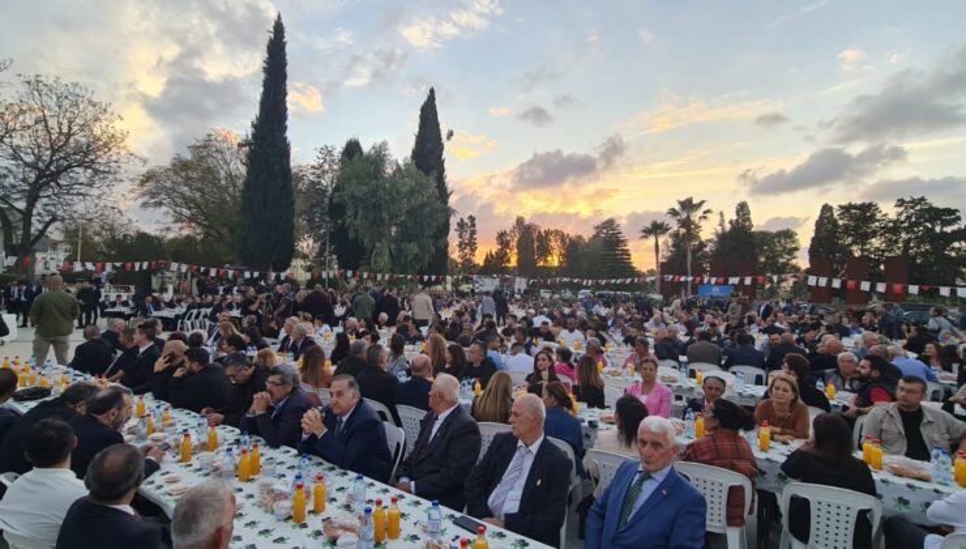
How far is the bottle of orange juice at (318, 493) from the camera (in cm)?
278.3
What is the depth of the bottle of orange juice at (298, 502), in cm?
267.8
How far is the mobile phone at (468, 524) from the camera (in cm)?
268.9
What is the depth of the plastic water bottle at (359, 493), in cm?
285.4
